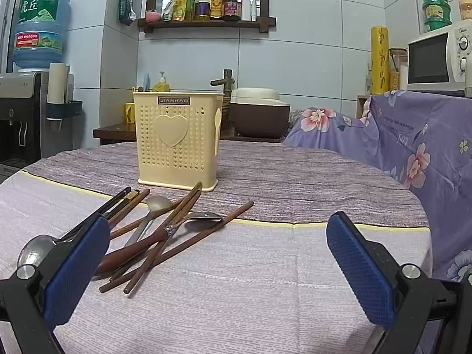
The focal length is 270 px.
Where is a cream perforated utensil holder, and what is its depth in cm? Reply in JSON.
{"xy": [176, 124], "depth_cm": 41.3}
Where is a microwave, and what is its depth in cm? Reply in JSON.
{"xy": [435, 55], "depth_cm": 74.6}
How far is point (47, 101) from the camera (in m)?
0.943
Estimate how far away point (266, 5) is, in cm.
134.0
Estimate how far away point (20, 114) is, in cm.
90.6
